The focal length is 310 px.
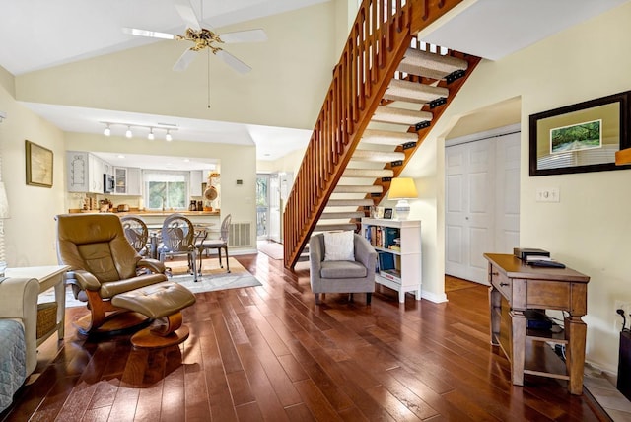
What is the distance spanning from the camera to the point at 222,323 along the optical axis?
2990 millimetres

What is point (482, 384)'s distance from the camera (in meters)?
1.97

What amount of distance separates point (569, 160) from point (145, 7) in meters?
4.58

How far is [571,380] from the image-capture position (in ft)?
6.11

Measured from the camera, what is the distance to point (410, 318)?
10.2ft

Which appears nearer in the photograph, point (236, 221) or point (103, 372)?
point (103, 372)

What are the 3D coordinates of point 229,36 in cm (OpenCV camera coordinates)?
(-85, -172, 302)

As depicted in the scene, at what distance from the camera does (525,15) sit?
2.03m

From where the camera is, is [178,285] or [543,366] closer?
[543,366]

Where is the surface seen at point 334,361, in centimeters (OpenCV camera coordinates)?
(14, 111, 226)

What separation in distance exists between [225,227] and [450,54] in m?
4.14

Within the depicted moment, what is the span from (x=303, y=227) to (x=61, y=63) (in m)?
3.83

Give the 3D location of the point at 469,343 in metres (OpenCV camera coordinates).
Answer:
(1.28, 1.10, 2.54)

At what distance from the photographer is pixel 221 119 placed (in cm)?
481

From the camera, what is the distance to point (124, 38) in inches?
156

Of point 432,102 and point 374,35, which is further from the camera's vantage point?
point 432,102

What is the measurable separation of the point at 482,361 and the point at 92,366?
2.84 metres

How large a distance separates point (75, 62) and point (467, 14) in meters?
4.70

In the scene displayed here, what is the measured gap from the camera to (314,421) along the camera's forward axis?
1.64 m

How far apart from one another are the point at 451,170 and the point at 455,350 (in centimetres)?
311

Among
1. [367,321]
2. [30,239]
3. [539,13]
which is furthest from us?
[30,239]

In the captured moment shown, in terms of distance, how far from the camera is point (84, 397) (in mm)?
1835

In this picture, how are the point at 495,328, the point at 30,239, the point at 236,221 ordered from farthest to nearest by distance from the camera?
the point at 236,221, the point at 30,239, the point at 495,328
